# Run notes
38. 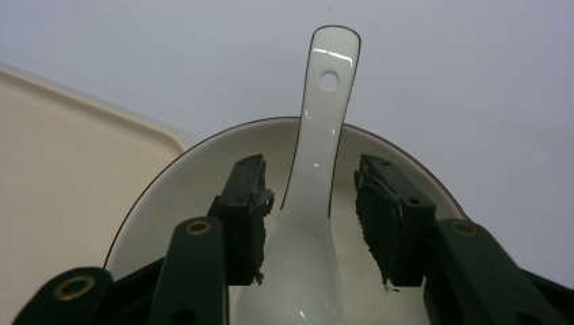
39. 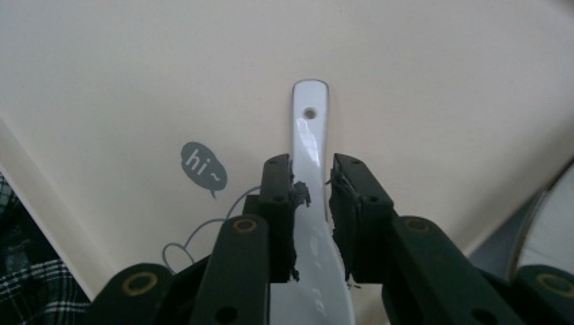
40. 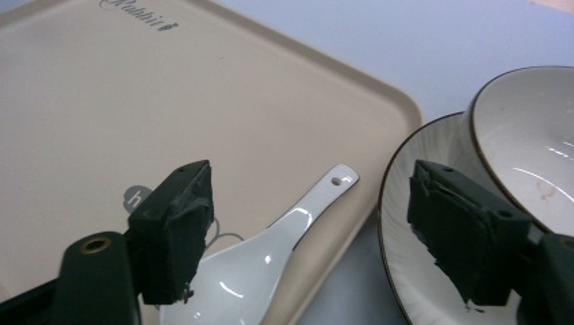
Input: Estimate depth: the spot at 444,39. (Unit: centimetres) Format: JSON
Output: {"estimate_cm": 28.5}
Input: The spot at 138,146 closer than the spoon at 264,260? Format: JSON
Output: {"estimate": false}
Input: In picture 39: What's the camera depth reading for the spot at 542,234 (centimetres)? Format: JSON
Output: {"estimate_cm": 11.4}
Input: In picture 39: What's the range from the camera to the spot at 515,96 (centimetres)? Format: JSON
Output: {"estimate_cm": 13.4}
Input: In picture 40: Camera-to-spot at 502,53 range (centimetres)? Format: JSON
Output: {"estimate_cm": 27.5}
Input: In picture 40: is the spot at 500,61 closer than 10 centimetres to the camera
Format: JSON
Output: {"estimate": false}
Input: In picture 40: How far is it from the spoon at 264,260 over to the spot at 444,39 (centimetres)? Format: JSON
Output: {"estimate_cm": 27.2}
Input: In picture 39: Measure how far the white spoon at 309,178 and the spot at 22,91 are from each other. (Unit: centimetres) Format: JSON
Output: {"estimate_cm": 19.2}
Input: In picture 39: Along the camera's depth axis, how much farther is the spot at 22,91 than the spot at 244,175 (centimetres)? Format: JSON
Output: {"estimate_cm": 3.2}
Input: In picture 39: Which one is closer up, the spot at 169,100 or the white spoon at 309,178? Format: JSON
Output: {"estimate": "white spoon at 309,178"}
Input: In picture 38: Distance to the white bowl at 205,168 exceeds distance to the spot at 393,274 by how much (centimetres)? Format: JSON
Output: {"estimate_cm": 3.6}
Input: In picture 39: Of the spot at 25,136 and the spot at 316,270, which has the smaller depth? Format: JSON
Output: {"estimate": "spot at 316,270"}
